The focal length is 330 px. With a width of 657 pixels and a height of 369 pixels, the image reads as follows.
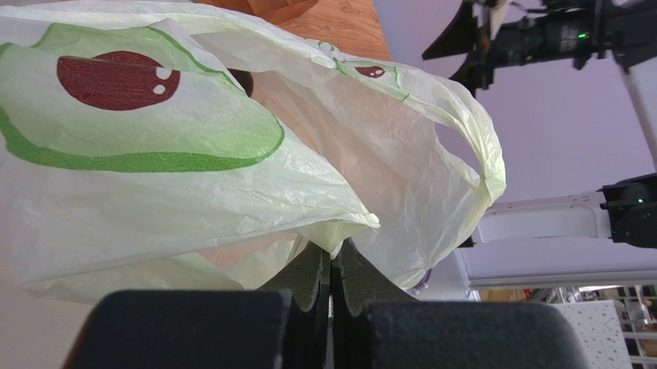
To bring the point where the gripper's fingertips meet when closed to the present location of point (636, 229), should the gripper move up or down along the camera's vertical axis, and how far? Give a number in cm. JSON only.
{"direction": "down", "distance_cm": 3.8}

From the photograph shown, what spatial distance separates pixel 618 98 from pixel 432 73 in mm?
386

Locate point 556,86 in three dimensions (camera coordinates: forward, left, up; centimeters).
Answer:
(72.2, -48.8, 22.2)

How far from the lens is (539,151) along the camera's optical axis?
77.2 centimetres

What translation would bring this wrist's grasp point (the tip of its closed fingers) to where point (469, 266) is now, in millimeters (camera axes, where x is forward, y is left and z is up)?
(775, -381, -201)

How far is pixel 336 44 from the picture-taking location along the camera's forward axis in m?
0.66

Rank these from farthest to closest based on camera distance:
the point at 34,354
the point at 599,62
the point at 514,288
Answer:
the point at 514,288, the point at 599,62, the point at 34,354

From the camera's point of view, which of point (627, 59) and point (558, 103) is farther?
point (558, 103)

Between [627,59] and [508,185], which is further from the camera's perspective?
[508,185]

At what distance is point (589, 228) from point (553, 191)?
326 mm

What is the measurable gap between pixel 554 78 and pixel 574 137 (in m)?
0.14

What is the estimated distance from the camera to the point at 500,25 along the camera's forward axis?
0.40 meters

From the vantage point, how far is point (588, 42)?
39.4 cm

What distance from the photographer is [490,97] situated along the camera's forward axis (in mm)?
788

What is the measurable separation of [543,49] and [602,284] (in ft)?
2.06

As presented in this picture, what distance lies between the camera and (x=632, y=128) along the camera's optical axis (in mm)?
678

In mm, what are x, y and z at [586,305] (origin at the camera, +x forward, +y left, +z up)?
(1962, -1508, -701)

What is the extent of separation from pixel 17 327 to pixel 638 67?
0.64 metres

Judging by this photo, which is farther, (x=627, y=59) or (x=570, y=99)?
(x=570, y=99)

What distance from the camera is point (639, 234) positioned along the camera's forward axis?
450mm

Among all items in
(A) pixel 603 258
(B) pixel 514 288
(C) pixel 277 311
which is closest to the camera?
(C) pixel 277 311

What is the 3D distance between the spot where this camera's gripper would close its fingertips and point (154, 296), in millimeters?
116

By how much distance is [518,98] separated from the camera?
764mm

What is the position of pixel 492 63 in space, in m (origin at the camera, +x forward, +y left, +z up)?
(0.431, -0.207, 0.162)

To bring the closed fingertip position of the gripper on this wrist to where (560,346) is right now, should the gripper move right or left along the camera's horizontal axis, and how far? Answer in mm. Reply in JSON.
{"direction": "right", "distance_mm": 22}

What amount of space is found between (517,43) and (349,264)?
0.44 m

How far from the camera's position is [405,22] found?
0.84 meters
